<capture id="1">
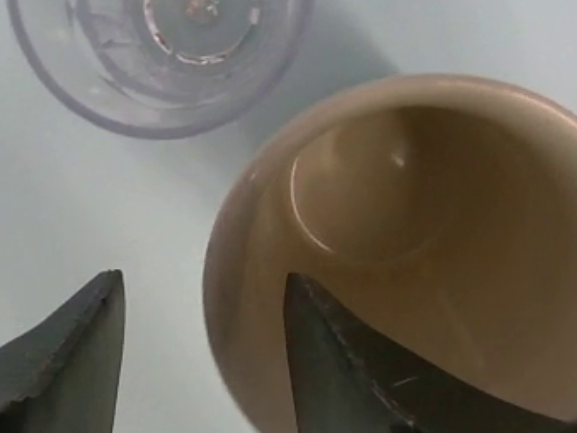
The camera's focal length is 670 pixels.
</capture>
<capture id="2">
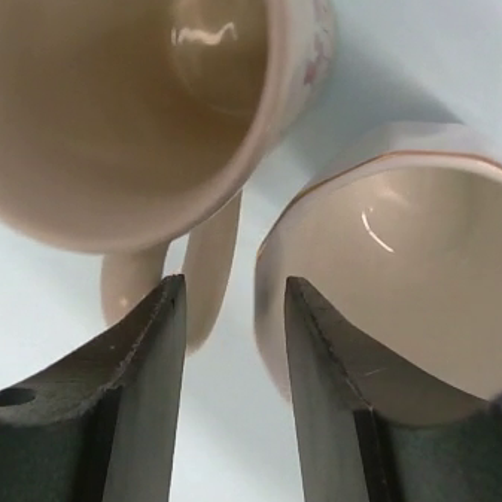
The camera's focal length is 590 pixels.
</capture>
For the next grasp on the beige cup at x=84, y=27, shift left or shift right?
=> left
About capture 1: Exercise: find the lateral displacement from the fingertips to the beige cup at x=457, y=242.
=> right by 85 mm
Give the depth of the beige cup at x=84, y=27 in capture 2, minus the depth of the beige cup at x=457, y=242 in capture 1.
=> -43 mm
